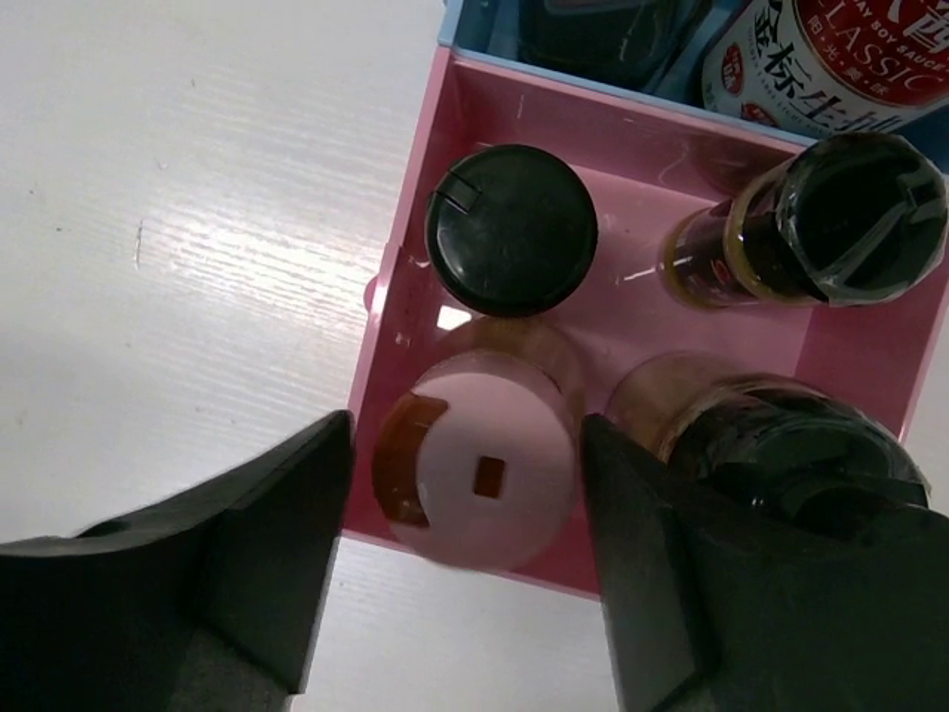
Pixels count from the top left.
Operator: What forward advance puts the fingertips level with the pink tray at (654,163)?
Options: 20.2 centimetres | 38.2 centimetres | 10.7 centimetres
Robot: 10.7 centimetres
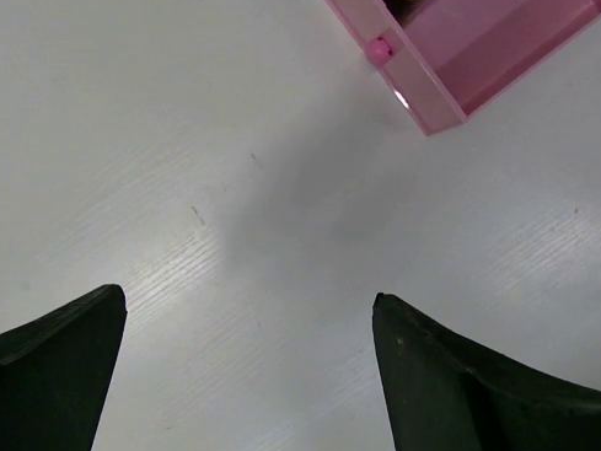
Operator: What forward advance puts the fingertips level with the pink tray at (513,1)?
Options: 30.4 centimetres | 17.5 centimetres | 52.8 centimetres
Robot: 30.4 centimetres
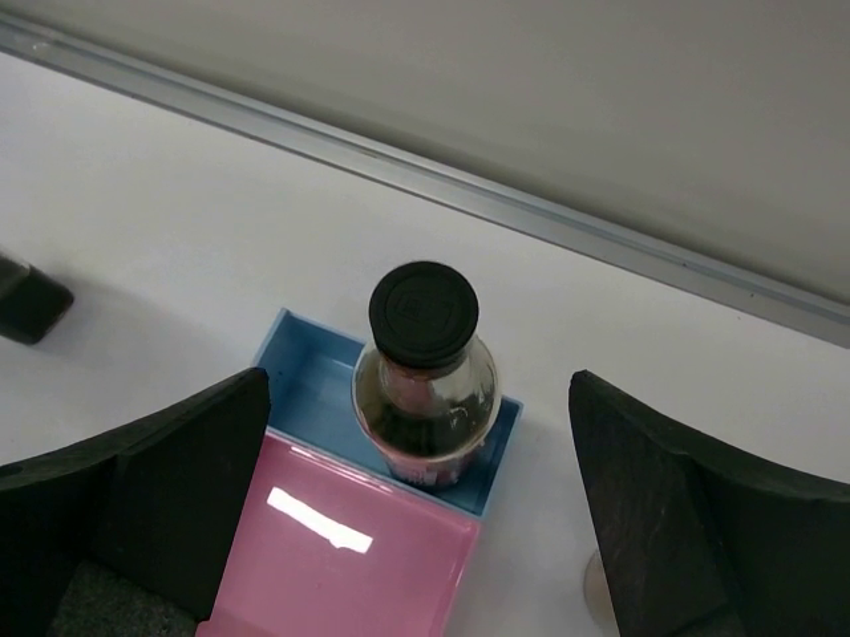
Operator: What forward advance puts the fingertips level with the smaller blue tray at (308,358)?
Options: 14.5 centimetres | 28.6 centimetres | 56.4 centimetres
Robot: 14.5 centimetres
